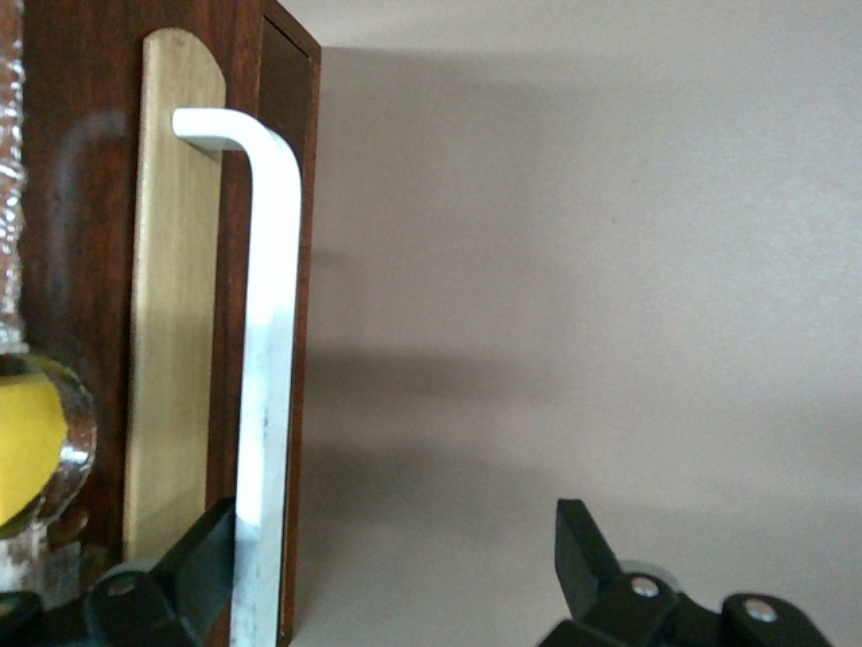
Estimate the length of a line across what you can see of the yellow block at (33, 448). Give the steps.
Physical size ≈ 2.7 cm
Endpoints: (33, 375), (33, 498)
Size in pixels = 498 − 375 = 123 px
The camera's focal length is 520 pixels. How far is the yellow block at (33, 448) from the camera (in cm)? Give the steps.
Depth = focal length × physical size ÷ size in pixels = 520 × 2.7 ÷ 123 = 11.4 cm
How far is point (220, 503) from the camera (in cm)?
14.4
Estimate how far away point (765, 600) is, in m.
0.097
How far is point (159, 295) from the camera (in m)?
0.139
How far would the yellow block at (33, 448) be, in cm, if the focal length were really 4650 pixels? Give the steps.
Depth = focal length × physical size ÷ size in pixels = 4650 × 2.7 ÷ 123 = 102.1 cm
